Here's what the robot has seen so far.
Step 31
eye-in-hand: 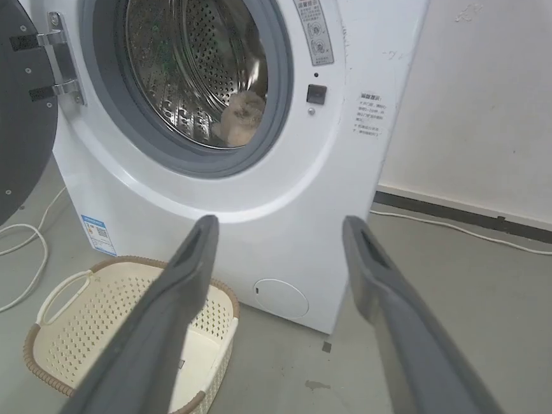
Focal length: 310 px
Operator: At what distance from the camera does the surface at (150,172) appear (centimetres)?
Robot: 56.2 cm
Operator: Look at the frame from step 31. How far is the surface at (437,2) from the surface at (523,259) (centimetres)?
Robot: 70.5 cm
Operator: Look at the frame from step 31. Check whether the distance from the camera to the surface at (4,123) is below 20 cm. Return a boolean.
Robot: False
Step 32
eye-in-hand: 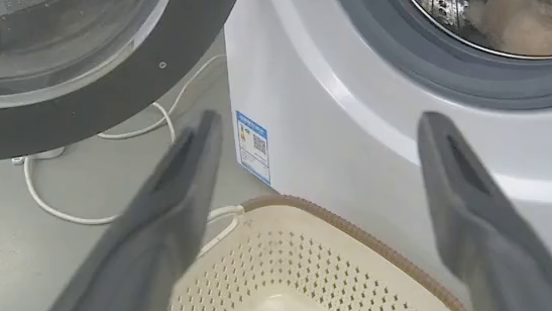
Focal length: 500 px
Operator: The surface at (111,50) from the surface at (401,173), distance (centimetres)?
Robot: 31.3 cm
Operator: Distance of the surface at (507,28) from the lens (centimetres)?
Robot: 54.8 cm
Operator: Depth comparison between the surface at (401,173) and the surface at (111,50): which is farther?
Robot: The surface at (401,173)
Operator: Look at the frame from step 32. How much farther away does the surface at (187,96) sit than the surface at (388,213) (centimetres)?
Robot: 42.5 cm
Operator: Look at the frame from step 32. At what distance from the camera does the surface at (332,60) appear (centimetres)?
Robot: 55.0 cm
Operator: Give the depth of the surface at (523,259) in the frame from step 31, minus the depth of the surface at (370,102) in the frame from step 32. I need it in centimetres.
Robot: 31.9 cm
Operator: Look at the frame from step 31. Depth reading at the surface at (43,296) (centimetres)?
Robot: 68.3 cm
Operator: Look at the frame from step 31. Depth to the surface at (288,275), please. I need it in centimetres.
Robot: 55.7 cm
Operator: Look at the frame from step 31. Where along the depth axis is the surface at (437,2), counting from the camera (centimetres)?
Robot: 69.4 cm
